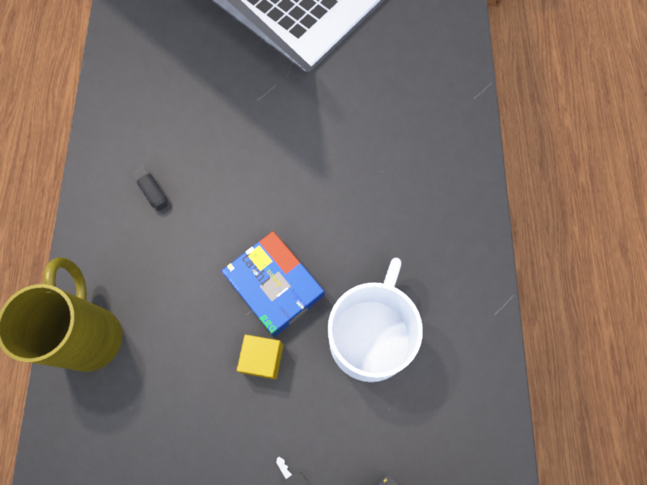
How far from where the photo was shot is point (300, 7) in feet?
2.185

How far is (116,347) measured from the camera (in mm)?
547

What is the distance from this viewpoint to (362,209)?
59.5cm

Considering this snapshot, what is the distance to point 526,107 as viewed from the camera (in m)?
1.673

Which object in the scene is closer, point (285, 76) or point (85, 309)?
point (85, 309)

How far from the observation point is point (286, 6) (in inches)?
26.22

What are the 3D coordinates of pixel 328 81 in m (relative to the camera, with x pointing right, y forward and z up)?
(0.006, 0.647, 0.195)

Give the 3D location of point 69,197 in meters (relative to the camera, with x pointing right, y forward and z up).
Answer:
(-0.288, 0.608, 0.051)

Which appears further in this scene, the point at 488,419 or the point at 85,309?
the point at 488,419

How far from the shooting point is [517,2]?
70.65 inches

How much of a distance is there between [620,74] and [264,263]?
63.88 inches

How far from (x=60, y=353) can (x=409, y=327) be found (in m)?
0.318

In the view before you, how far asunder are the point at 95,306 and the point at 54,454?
5.94 inches

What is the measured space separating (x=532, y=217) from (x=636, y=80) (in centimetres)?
59.5

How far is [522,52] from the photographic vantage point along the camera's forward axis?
173.3cm

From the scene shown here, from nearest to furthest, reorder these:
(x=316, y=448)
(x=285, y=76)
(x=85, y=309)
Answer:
(x=85, y=309), (x=316, y=448), (x=285, y=76)

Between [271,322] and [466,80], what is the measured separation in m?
0.370

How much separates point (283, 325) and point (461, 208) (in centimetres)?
23.4

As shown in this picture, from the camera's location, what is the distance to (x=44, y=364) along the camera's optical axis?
0.465 m

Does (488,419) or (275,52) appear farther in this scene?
(275,52)

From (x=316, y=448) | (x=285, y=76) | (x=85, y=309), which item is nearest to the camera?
(x=85, y=309)

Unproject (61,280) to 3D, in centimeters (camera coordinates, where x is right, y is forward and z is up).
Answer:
(-28.2, 57.9, -4.1)

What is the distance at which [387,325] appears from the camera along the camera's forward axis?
552mm
